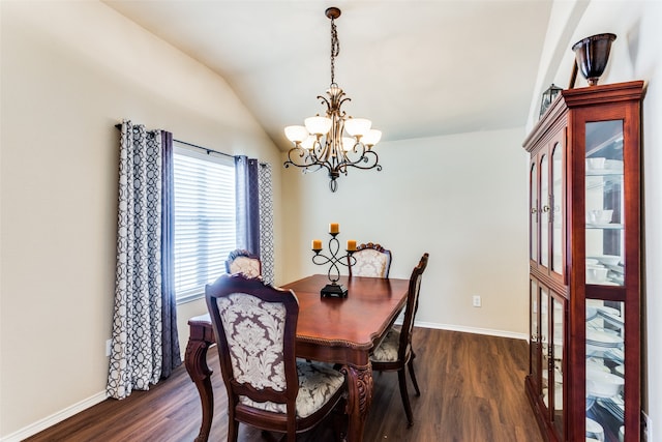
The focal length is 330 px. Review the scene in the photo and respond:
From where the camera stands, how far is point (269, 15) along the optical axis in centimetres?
266

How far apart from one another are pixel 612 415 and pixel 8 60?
3.79 metres

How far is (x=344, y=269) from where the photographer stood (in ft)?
14.4

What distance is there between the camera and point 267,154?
4.53 meters

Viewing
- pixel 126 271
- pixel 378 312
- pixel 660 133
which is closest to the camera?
pixel 660 133

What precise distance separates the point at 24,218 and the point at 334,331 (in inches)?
81.0

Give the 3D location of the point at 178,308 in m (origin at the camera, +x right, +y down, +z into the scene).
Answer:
(-1.46, 0.84, 3.16)

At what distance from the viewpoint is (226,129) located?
380cm

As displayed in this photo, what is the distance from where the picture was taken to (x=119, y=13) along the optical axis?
104 inches

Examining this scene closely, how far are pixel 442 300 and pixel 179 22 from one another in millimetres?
3951

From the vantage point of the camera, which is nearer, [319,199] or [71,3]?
[71,3]

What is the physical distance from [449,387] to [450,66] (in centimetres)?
284

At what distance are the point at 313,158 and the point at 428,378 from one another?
2.06m

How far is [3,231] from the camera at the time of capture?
196 centimetres

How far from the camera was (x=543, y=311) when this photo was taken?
2.06 metres

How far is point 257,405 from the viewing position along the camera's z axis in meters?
1.61

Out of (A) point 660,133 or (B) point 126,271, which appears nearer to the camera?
(A) point 660,133

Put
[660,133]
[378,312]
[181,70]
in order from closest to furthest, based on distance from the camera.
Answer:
[660,133] → [378,312] → [181,70]

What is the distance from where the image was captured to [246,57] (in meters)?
3.30

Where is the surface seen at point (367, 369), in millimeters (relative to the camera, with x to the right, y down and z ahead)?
(172, 694, 1543)

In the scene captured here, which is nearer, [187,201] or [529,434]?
[529,434]

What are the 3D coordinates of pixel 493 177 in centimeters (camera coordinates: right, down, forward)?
(188, -50, 379)

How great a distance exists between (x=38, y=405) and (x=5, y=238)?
1.08 metres
